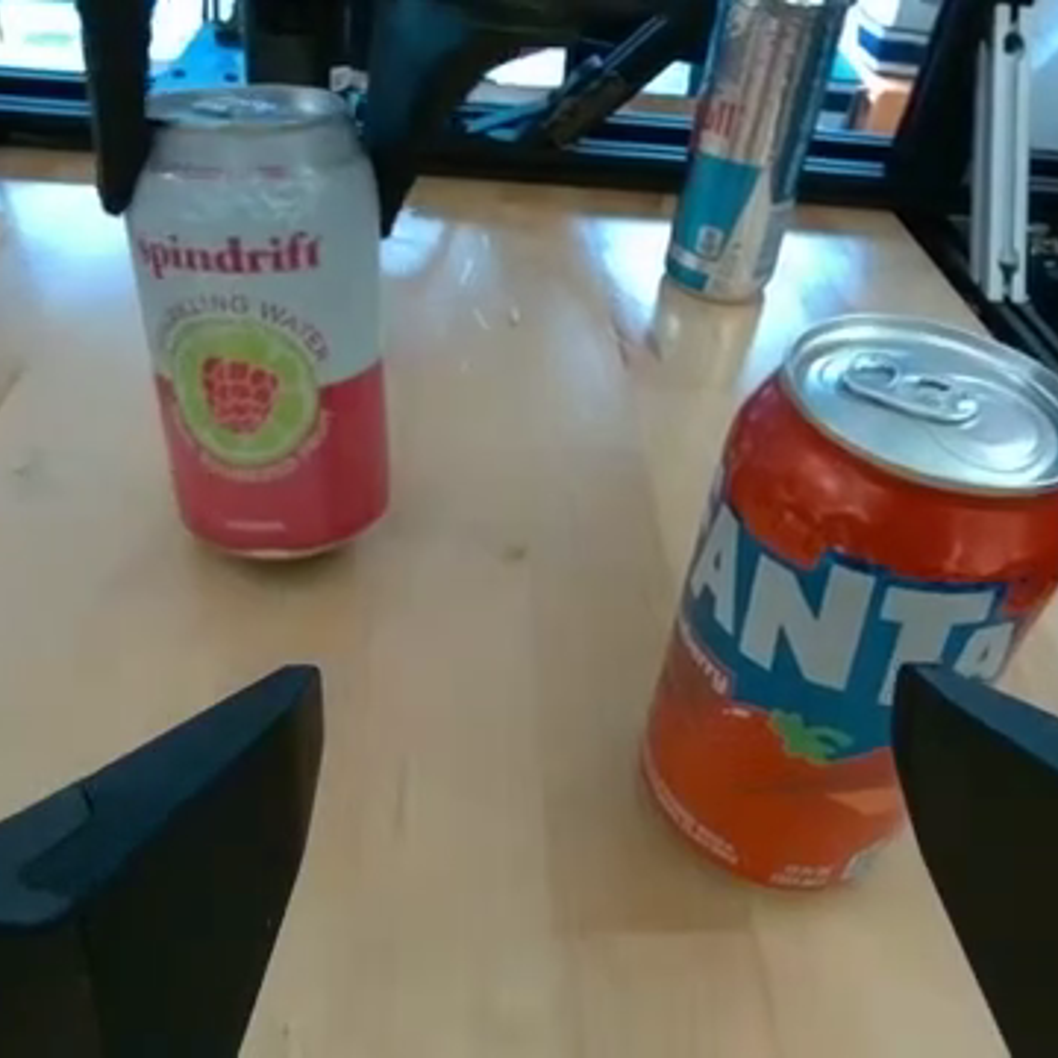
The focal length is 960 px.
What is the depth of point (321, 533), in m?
0.27
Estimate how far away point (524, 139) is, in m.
0.53
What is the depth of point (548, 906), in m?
0.22
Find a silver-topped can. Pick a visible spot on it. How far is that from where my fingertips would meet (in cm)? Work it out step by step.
Where the fingertips would meet: pixel (593, 706), depth ≈ 11.0 cm
Silver-topped can: pixel (774, 42), depth ≈ 38.6 cm
Ahead = object depth - fingertip depth = 38.6 - 11.0 = 27.6 cm
Right of the fingertips ≈ 10.0 cm
Down from the fingertips ≈ -22.2 cm
Straight-line distance = sqrt(ahead^2 + right^2 + down^2) = sqrt(27.6^2 + 10.0^2 + (-22.2)^2) = 36.8 cm
